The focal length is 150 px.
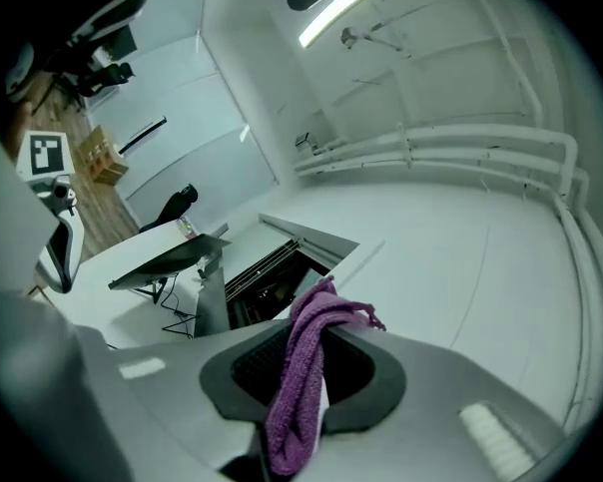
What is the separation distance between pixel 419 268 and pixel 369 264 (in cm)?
22.7

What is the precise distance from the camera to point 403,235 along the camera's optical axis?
0.744m

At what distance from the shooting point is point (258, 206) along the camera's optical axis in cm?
260.4

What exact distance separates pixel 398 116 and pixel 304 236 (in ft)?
6.126

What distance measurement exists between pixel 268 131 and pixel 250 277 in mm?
2527

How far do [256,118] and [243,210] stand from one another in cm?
166.9

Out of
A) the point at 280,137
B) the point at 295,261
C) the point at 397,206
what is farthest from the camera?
the point at 280,137

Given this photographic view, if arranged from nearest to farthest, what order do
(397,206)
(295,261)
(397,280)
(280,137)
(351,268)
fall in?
(397,280) → (351,268) → (397,206) → (295,261) → (280,137)

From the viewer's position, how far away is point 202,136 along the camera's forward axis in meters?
1.891

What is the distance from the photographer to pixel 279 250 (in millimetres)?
1508

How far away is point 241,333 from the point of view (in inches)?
2.96

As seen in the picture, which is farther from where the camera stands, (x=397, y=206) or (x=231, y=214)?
(x=231, y=214)

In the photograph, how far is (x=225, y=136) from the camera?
2061mm

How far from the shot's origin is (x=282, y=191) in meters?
2.748

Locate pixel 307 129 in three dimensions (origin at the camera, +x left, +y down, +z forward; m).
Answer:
(-0.120, -2.176, 2.573)

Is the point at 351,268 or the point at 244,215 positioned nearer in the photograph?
the point at 351,268

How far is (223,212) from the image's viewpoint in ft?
7.719

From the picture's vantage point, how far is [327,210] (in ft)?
4.703

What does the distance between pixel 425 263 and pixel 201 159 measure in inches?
114.67

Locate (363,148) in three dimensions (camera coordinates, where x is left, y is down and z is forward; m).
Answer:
(-0.675, -1.016, 1.439)

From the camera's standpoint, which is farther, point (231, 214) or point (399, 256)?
point (231, 214)

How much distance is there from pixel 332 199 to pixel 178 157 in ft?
7.876

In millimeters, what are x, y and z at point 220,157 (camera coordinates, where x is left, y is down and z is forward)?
(1313, -1359, 2114)
